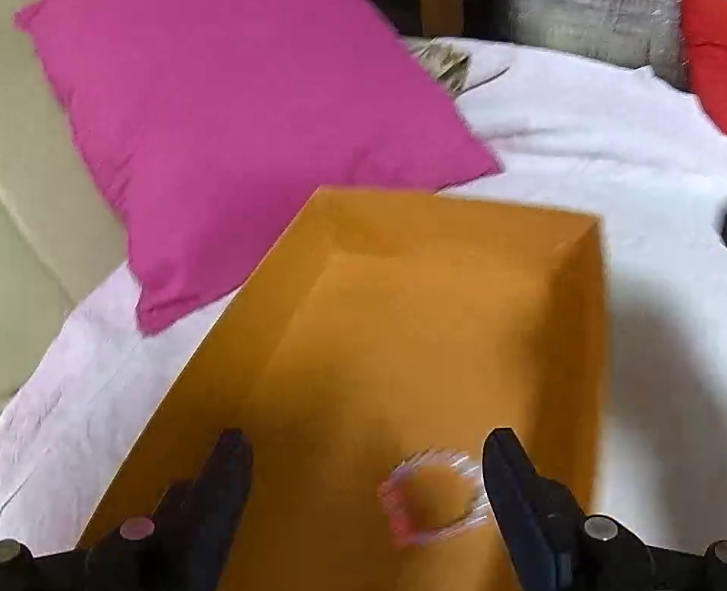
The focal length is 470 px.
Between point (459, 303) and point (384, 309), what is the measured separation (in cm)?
5.2

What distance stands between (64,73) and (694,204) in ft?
2.121

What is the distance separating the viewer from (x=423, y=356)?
288 mm

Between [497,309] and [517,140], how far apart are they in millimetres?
347

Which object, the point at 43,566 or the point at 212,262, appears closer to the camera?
the point at 43,566

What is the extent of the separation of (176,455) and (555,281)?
272 millimetres

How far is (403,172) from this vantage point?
0.425 metres

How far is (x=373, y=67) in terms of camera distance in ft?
1.396

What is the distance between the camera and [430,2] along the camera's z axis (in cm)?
78.6

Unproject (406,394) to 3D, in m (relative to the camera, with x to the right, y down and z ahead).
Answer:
(0.025, 0.057, 0.268)

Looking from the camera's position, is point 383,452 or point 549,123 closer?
point 383,452

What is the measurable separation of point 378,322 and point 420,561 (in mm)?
162

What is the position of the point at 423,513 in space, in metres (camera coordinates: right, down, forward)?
(0.030, 0.107, 0.214)

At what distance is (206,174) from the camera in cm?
33.1

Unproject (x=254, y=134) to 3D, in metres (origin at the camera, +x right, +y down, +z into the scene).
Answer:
(-0.085, -0.127, 0.347)

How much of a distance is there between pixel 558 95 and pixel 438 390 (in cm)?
48.7

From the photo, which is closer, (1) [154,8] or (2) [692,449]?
(2) [692,449]

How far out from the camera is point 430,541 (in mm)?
202

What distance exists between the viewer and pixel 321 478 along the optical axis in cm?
23.6

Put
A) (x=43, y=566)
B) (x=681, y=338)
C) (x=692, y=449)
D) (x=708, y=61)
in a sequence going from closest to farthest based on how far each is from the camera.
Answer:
(x=43, y=566) < (x=692, y=449) < (x=681, y=338) < (x=708, y=61)

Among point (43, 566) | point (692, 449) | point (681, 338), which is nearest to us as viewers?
point (43, 566)

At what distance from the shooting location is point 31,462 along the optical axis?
10.79 inches

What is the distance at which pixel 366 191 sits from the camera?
13.19 inches
